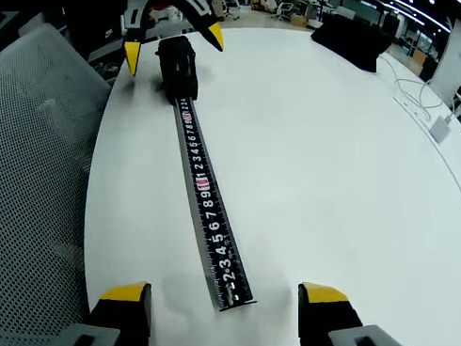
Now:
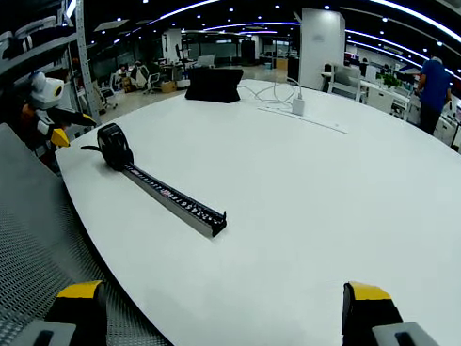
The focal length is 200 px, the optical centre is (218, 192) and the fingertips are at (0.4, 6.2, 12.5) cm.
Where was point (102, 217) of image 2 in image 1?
[115, 165]
